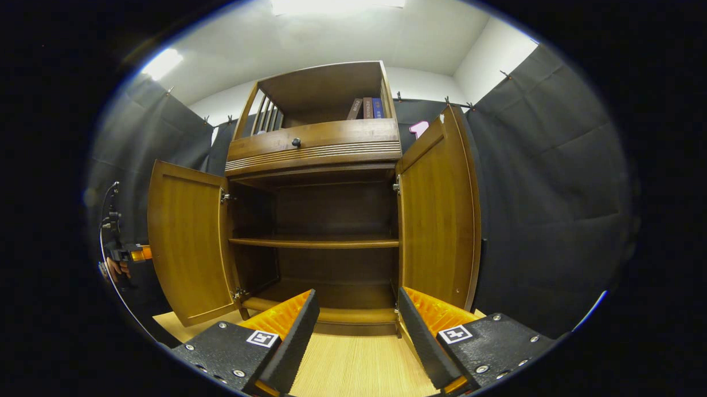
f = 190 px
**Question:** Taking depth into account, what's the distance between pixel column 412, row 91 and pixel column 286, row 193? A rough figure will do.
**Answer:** 156 cm.

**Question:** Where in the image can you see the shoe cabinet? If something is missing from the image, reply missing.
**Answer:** column 316, row 143

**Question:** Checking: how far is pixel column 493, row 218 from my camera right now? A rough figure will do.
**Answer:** 87 cm.

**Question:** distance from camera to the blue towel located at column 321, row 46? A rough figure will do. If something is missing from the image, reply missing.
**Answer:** missing

